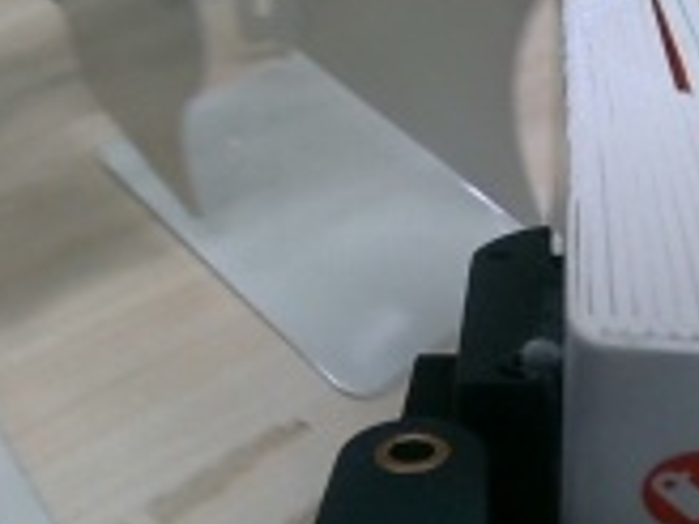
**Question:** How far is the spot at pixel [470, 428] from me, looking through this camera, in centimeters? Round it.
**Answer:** 8 centimeters

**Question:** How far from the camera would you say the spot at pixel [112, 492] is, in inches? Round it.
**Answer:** 10 inches

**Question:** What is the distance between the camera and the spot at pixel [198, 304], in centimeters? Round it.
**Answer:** 29 centimeters

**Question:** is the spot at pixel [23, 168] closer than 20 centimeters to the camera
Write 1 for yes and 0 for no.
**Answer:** 0

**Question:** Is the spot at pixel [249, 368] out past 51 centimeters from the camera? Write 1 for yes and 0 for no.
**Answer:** 0

